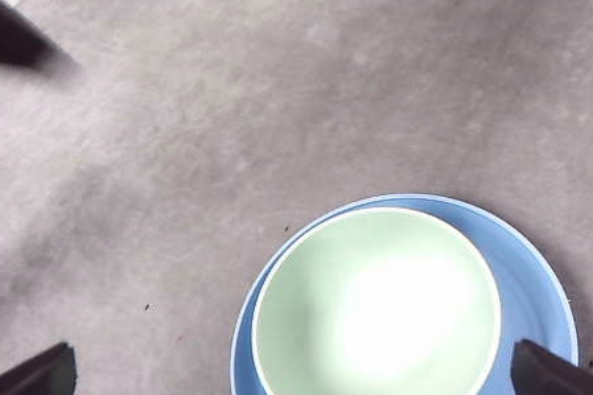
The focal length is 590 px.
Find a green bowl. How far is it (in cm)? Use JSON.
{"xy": [375, 341], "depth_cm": 36.9}
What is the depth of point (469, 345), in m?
0.331
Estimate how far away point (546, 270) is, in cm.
32.9
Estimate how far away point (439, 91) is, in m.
0.453
